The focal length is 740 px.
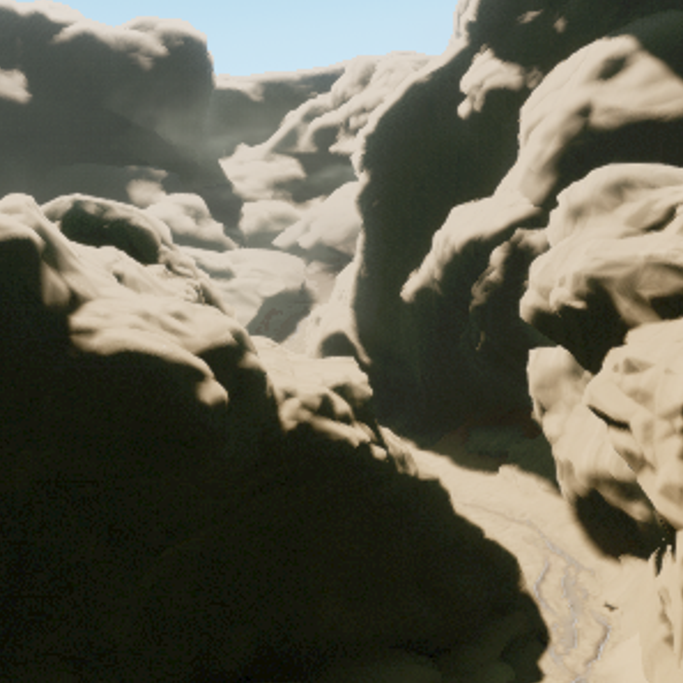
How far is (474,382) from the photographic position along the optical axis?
1491 inches

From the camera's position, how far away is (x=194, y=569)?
1630 centimetres

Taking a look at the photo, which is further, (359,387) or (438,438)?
(438,438)

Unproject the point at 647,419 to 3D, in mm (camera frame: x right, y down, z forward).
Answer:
(6359, 1518, 15580)

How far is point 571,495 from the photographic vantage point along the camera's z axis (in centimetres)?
2483

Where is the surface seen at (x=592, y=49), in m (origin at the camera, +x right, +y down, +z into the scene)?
(11.15, -13.03, 31.07)

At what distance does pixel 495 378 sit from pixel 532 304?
16207mm

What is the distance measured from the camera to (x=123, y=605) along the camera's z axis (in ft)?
47.7

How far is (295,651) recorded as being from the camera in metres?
16.9

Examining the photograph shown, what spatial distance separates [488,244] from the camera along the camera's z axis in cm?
3230

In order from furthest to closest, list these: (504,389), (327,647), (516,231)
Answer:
(504,389)
(516,231)
(327,647)

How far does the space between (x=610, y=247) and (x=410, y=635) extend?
35.1ft

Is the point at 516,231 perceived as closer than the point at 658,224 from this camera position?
No

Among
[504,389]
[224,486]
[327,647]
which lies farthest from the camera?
[504,389]

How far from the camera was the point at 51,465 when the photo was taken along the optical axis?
39.8 ft

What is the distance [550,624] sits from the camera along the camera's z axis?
67.6ft

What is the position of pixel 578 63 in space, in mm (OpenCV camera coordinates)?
(10622, -12523, 31399)

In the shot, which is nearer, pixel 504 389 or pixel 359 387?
pixel 359 387

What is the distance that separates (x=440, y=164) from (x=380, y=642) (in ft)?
96.5

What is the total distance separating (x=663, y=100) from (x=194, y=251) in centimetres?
4526

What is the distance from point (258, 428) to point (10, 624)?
5.02 metres

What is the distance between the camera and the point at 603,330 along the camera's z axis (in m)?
18.2

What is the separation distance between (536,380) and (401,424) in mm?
14560
